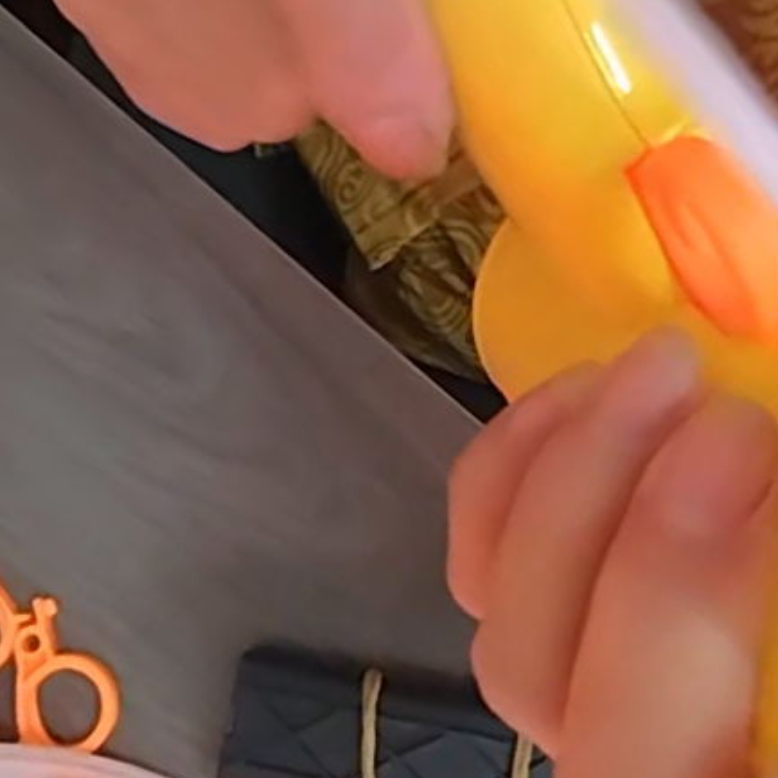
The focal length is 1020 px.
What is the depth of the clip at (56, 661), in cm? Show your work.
Opposite edges: (49, 596), (49, 745)
Real span ≈ 3.6 cm
Span in the image = 745 − 596 = 149 px
Depth = focal length × real span / span in the image = 1020 × 3.6 / 149 = 24.6 cm
